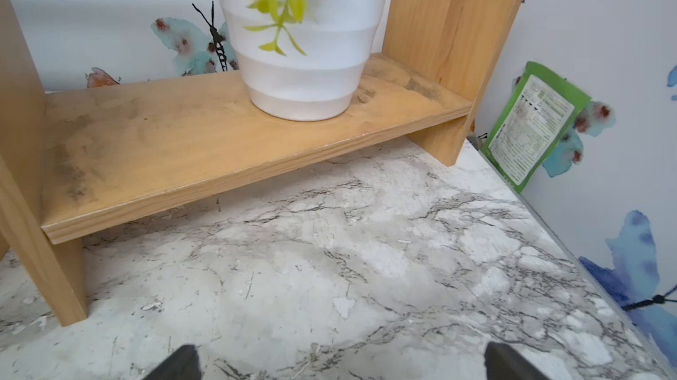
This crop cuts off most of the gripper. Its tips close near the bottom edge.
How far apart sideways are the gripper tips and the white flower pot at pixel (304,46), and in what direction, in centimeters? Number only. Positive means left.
+2.2

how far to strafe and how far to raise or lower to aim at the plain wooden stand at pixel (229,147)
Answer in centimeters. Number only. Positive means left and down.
[+7.4, -2.3]

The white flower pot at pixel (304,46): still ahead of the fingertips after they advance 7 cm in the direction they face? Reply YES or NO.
YES

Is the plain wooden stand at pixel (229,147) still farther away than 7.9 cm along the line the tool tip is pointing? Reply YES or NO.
YES

